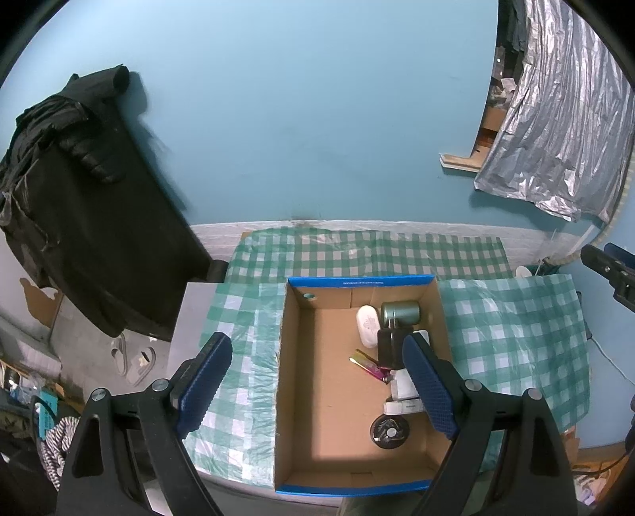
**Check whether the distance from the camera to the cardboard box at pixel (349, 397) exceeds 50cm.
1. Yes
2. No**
2.

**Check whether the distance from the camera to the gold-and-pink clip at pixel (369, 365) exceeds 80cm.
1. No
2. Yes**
1.

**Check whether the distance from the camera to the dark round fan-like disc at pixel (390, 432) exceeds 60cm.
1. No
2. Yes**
1.

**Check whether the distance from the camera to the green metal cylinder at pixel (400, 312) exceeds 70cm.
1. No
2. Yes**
1.

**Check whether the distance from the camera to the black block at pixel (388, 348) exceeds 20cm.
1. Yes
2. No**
1.

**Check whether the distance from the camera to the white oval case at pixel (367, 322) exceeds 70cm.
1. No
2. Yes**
1.

